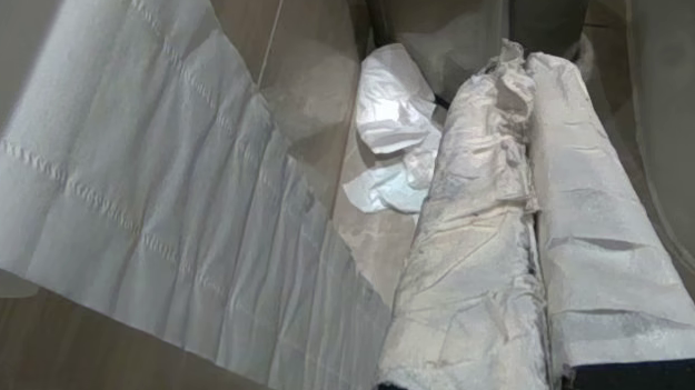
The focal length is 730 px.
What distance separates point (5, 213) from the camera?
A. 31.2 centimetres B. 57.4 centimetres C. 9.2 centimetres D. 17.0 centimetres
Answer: D
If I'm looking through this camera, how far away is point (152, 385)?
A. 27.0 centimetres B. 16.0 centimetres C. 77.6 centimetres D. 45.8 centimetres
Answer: D
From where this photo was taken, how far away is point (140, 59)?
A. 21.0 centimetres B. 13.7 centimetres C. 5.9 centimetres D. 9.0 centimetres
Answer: A
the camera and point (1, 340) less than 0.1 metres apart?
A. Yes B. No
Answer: B
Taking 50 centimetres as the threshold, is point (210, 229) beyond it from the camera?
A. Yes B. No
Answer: B
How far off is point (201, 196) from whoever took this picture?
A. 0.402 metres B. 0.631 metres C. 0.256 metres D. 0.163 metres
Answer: C
